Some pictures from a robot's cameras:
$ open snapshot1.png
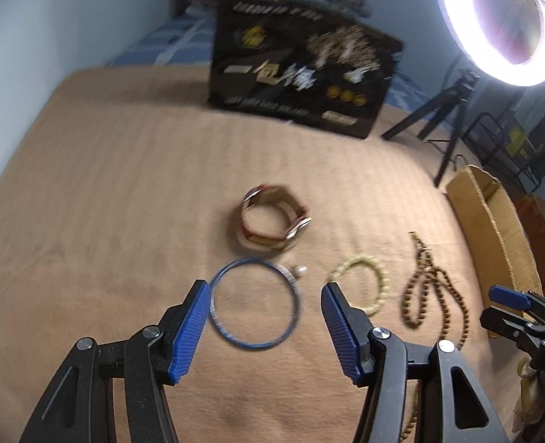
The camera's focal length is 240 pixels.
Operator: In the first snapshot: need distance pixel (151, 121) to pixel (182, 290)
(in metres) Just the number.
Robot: 0.208
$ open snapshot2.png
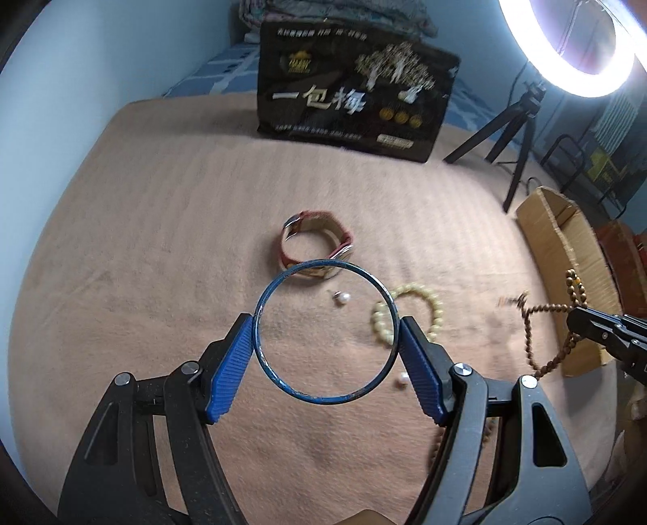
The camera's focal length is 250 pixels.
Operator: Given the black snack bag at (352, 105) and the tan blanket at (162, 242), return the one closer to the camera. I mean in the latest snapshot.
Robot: tan blanket
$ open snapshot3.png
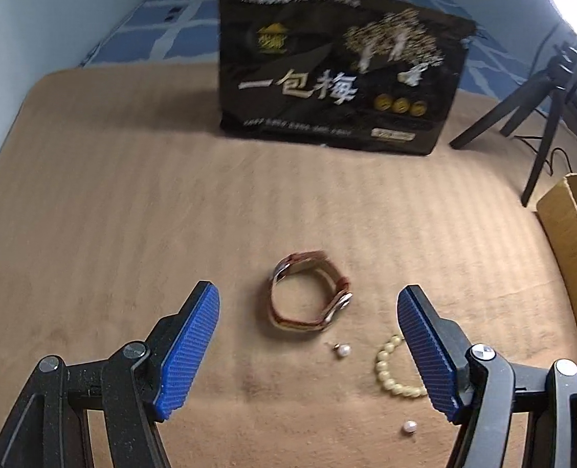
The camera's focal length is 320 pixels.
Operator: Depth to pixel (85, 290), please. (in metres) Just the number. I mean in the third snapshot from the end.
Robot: 0.138
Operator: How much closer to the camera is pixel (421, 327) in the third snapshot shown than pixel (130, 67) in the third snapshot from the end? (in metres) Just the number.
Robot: 0.207
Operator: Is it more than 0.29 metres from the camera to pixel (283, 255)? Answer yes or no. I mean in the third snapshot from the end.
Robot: No
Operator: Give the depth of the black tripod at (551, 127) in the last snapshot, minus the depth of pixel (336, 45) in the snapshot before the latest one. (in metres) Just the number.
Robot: 0.049
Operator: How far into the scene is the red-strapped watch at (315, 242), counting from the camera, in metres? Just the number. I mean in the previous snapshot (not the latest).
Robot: 0.218
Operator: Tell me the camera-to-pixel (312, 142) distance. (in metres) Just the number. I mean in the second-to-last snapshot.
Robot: 0.297
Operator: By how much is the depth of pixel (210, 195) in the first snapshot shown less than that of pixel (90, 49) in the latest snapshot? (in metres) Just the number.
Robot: 0.211
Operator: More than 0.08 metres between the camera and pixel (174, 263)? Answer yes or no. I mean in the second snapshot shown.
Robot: Yes
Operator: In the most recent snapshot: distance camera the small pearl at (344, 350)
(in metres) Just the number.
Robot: 0.213
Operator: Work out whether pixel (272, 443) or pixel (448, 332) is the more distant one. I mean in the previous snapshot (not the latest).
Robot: pixel (448, 332)
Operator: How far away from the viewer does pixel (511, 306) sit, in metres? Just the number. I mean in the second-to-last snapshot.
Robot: 0.211
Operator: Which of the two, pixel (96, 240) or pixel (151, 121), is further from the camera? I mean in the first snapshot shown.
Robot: pixel (151, 121)
